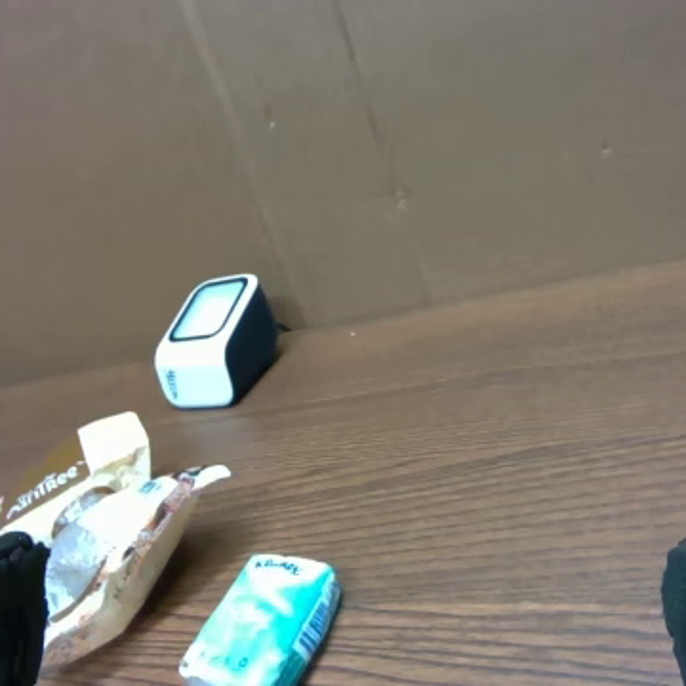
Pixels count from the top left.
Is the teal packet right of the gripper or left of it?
left
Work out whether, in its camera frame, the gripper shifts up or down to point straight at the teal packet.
down
